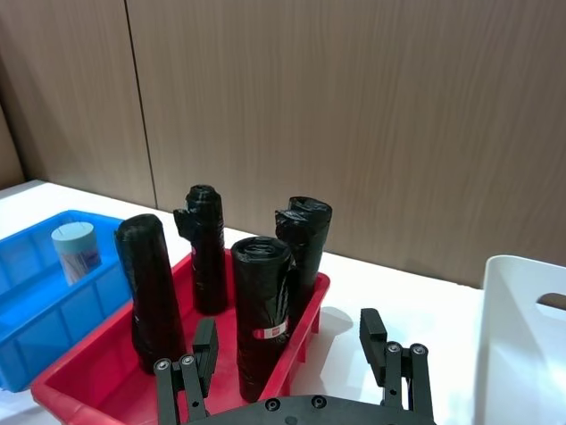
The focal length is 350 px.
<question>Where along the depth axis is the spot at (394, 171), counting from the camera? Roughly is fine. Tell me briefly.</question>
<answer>0.49 meters.</answer>
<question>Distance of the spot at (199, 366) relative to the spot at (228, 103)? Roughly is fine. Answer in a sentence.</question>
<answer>My estimate is 0.48 meters.</answer>
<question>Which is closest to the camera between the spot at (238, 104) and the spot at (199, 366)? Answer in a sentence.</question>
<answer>The spot at (199, 366) is closer to the camera.</answer>
